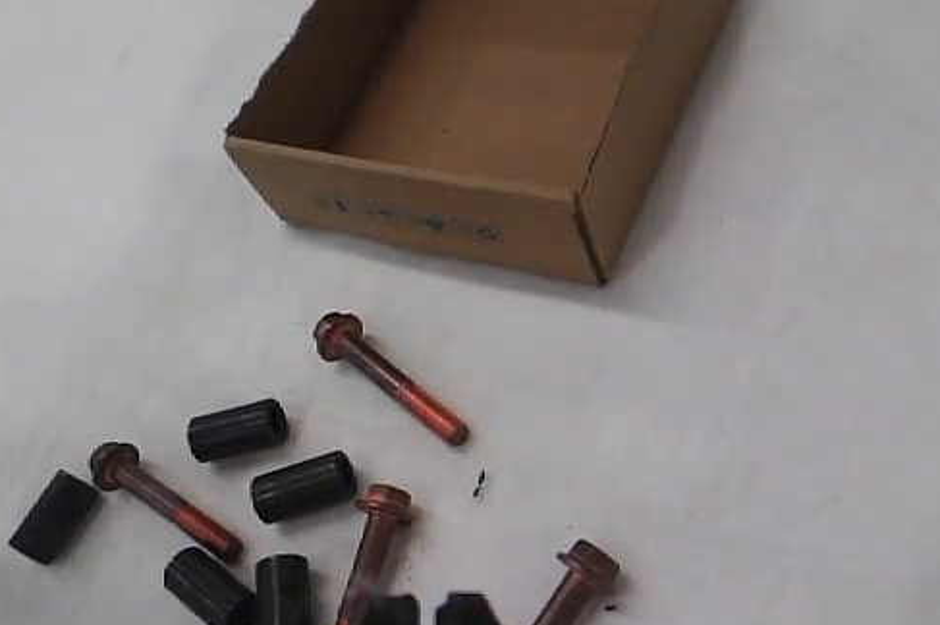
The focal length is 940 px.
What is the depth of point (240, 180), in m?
0.423
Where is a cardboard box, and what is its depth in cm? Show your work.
Position in the image: (473, 112)
Opposite edges: (284, 52), (674, 127)
Apparent size = √((674 − 284)² + (127 − 52)²) = 397 px
Actual size ≈ 15.7 cm
Distance = focal length × actual size / apparent size = 940 × 15.7 / 397 = 37.2 cm
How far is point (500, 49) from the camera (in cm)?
40.0
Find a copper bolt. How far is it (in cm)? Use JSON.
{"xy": [593, 573], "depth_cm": 27.9}
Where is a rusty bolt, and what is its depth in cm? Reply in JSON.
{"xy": [387, 506], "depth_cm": 31.1}
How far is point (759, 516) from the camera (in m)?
0.280
